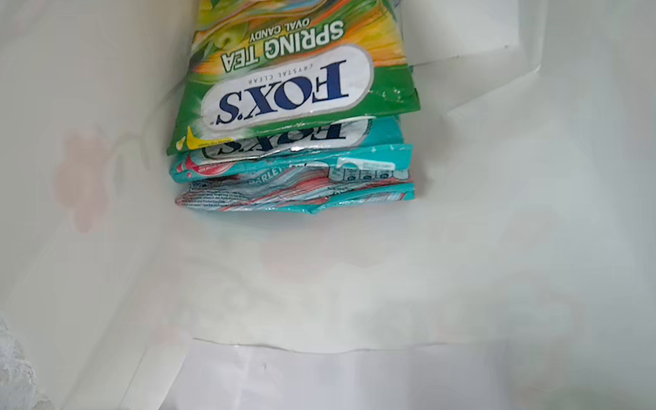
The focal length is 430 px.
Can you measure the surface at (x=252, y=24) to the stacked pouches seen at (x=286, y=58) in cm?
Answer: 3.6
